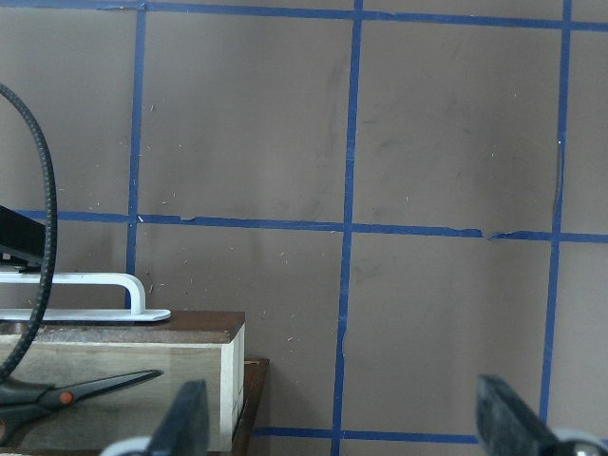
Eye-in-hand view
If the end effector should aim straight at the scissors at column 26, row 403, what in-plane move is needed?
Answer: Left by 21.2 cm, down by 8.1 cm
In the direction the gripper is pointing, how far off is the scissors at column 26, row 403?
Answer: 14.1 cm
